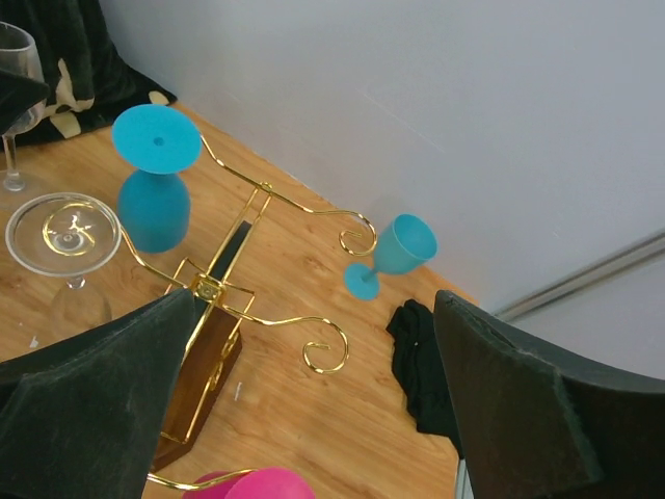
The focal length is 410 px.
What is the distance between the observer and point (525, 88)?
1.791 ft

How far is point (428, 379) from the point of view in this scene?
26.21 inches

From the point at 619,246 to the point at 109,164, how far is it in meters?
0.841

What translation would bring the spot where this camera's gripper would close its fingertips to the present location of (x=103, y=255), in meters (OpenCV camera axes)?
(-0.161, -0.013, 0.148)

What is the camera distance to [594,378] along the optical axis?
0.070 metres

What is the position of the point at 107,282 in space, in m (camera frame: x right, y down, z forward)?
(-0.303, 0.048, 0.548)

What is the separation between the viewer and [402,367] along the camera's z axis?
0.681 m

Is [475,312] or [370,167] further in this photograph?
[370,167]

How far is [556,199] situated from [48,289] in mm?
747

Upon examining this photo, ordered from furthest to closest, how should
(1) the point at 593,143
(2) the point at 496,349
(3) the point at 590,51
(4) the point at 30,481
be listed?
(1) the point at 593,143
(3) the point at 590,51
(2) the point at 496,349
(4) the point at 30,481

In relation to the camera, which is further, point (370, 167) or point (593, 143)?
point (370, 167)

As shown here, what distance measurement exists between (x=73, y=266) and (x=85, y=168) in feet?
1.318

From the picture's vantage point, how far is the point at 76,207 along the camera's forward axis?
30.0cm

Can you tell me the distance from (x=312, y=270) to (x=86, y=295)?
344mm

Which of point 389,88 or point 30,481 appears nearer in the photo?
point 30,481

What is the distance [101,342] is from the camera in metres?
0.094

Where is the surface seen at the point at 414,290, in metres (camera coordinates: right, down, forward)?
(0.167, 0.086, 0.799)

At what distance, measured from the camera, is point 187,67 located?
2.319 feet

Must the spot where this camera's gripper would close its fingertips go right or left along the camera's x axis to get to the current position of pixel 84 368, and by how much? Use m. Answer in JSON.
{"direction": "left", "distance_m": 0.045}

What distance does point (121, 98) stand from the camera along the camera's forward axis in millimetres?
677

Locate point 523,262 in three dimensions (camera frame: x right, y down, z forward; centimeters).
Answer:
(36.4, 2.9, 75.6)

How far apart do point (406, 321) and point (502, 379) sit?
628mm

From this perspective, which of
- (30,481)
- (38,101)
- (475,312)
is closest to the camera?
(30,481)

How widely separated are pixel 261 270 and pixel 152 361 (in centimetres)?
55.4

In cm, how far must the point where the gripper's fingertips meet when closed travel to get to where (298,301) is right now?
52.6

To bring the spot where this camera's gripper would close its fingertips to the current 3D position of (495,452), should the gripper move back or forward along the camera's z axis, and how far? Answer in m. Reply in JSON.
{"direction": "back", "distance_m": 0.053}

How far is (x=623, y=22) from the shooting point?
46.1cm
